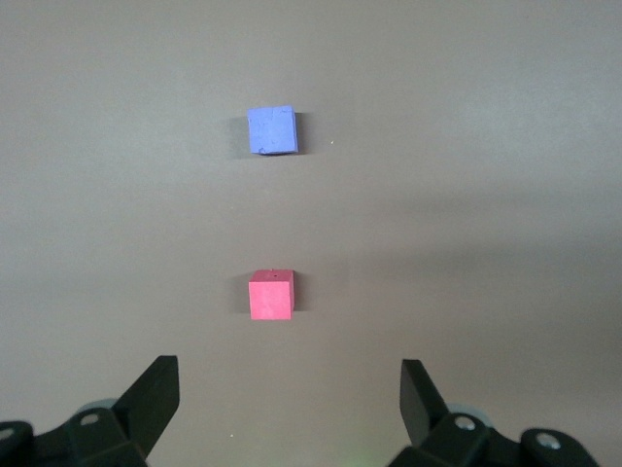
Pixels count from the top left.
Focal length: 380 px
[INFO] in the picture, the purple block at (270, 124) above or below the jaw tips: above
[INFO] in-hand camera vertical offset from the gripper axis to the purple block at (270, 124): 7.2 inches up
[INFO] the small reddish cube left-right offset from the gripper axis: 2.1 inches to the left
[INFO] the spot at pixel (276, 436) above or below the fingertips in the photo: below
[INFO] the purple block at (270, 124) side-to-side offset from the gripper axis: 1.9 inches to the left
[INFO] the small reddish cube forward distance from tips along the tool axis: 15.1 inches
